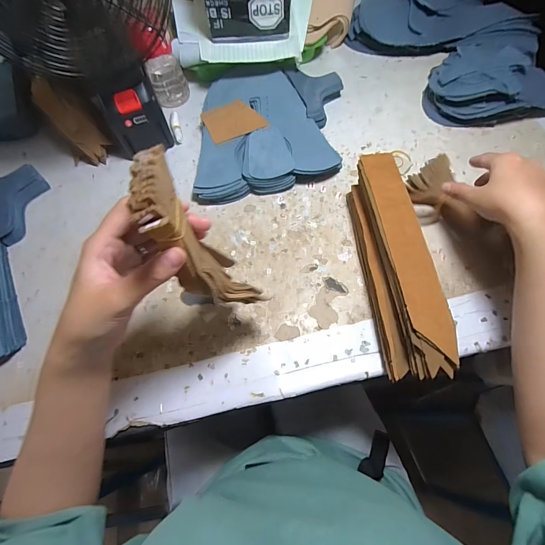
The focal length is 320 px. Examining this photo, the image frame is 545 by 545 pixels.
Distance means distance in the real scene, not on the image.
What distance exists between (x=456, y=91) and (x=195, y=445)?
0.674m

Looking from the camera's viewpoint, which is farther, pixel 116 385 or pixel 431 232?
pixel 431 232

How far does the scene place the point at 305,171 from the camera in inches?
17.75

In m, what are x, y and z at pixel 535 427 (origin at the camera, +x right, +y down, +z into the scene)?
(0.237, 0.140, 0.291)

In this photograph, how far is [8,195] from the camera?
46.0 centimetres

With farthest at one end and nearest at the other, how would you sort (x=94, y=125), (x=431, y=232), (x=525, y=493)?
(x=94, y=125)
(x=431, y=232)
(x=525, y=493)

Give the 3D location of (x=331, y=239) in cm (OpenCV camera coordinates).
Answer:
(7.9, -4.4, 43.4)

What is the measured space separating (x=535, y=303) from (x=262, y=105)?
44.4cm

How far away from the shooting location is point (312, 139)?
1.549 feet

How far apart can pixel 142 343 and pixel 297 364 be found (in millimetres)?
188

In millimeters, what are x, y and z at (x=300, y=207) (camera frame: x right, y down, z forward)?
(39, -92, 458)

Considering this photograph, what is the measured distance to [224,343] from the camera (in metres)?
0.383

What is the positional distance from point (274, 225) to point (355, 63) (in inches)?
14.24

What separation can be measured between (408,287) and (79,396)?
1.007 ft

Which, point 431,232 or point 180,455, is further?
point 180,455

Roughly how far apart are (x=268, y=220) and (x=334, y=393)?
1.029ft

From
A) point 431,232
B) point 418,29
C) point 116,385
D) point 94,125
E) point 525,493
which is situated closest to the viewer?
point 525,493

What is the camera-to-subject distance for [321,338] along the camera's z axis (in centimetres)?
38.1

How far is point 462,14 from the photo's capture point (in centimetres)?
55.9

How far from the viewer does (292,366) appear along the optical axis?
0.368 metres

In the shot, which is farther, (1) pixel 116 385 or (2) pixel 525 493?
(1) pixel 116 385

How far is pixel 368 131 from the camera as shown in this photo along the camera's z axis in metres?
0.508

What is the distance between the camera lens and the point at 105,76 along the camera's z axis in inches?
16.37
